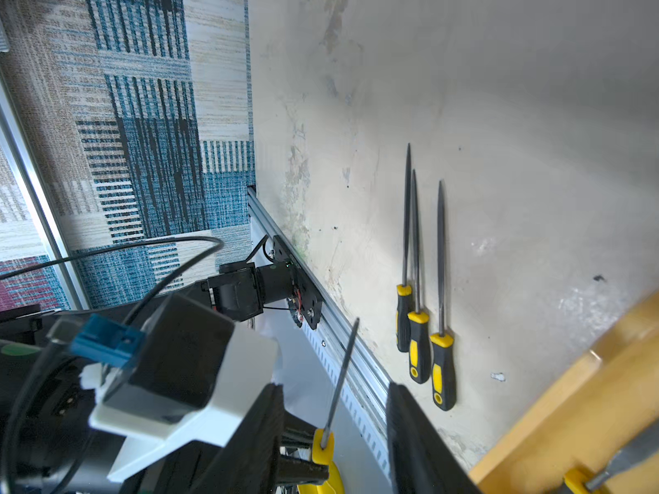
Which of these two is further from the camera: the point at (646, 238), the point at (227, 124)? the point at (227, 124)
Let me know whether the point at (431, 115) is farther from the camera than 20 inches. no
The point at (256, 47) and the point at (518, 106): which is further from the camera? the point at (256, 47)
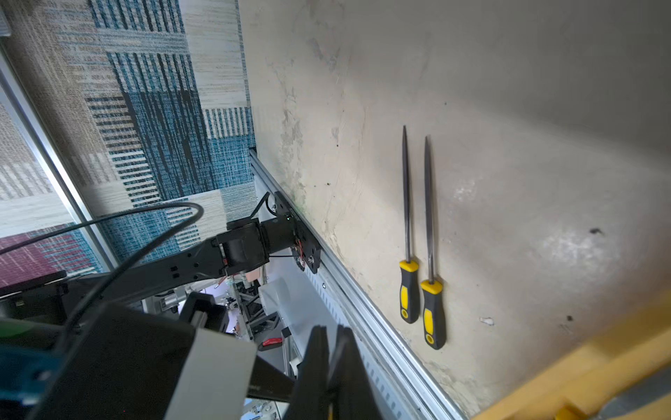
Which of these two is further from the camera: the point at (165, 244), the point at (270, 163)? the point at (165, 244)
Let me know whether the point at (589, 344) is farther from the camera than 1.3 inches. yes
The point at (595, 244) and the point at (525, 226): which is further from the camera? the point at (525, 226)
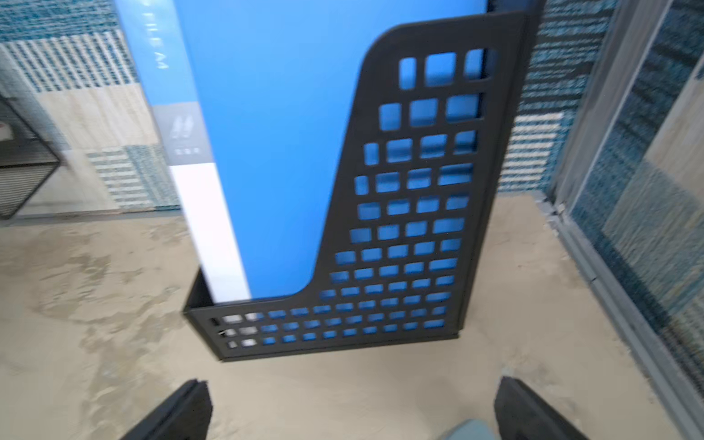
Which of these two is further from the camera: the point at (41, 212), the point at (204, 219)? the point at (41, 212)
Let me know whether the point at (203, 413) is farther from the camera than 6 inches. no
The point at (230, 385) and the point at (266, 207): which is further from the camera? the point at (230, 385)
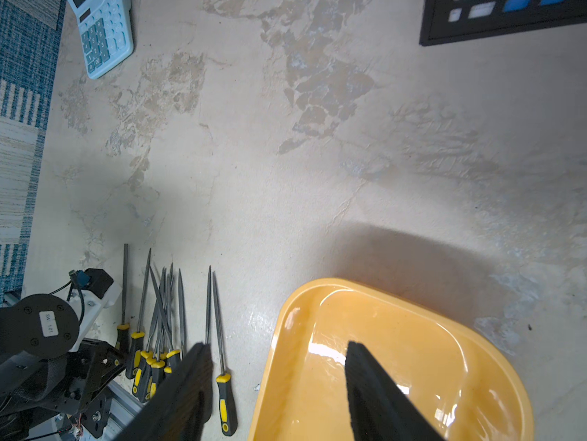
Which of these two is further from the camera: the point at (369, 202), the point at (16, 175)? the point at (16, 175)
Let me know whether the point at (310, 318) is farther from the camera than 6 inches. yes
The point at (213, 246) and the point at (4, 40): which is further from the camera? the point at (4, 40)
